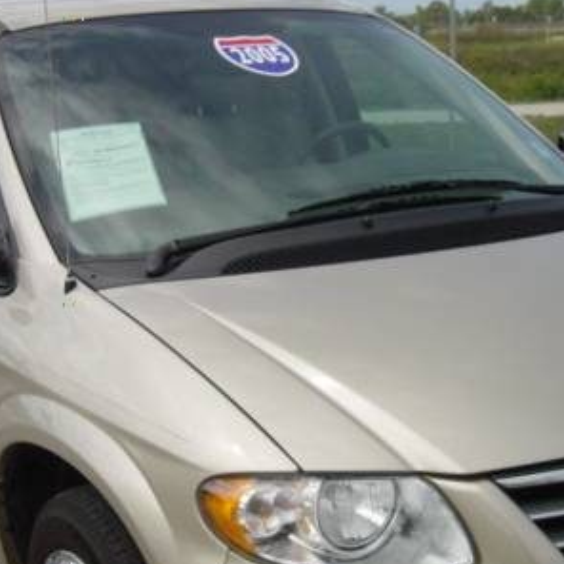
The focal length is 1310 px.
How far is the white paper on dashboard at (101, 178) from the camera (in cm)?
329.2
